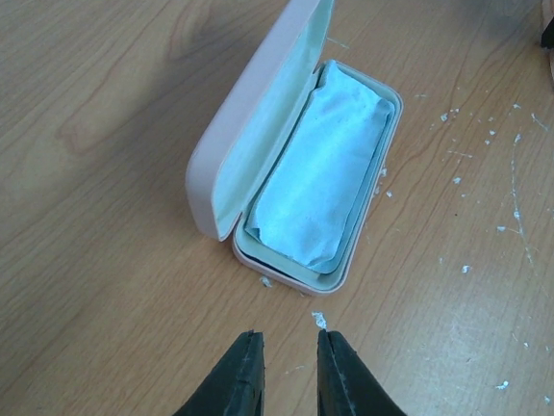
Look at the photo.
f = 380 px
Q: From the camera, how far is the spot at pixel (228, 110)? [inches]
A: 6.2 in
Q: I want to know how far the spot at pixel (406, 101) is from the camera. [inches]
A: 11.6 in
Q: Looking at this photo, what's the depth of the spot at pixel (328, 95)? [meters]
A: 0.257 m
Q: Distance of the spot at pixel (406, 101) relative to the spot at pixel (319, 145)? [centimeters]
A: 9.9 cm
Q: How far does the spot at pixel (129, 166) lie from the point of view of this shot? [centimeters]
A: 22.7 cm
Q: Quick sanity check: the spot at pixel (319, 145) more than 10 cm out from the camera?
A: Yep
